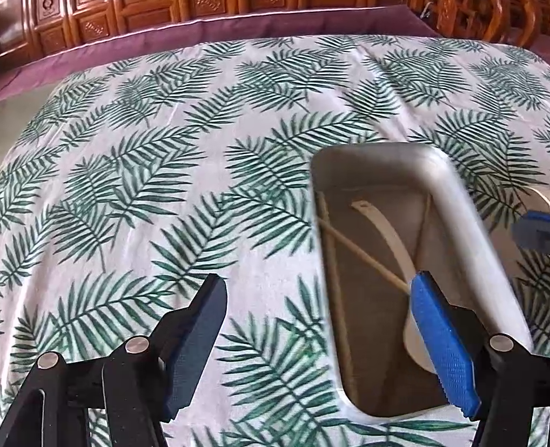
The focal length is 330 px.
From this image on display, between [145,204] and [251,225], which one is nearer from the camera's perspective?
[251,225]

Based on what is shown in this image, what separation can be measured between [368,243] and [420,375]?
0.117 meters

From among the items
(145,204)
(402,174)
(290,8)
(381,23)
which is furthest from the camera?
(290,8)

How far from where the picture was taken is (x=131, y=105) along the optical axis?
1.442 ft

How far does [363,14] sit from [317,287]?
3.477ft

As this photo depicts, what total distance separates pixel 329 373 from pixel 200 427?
0.096 m

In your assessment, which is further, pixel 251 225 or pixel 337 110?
pixel 337 110

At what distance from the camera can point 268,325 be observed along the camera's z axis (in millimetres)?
233

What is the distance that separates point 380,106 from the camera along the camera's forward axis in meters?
0.395

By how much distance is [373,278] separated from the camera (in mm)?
248

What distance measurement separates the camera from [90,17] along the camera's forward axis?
0.981m

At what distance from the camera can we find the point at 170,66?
513 millimetres

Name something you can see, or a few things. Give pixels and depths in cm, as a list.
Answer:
- cream spoon (391, 237): 26.9 cm
- purple undercloth (213, 31): 90.2 cm
- metal tray (461, 204): 23.2 cm

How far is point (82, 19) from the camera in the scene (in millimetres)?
979

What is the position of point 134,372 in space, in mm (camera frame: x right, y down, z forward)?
(-37, 38, 74)

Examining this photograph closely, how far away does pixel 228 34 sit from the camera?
0.877 meters

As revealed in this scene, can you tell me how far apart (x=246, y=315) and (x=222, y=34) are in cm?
91.6

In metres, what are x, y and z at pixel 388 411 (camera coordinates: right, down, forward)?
(0.069, 0.126, 0.184)
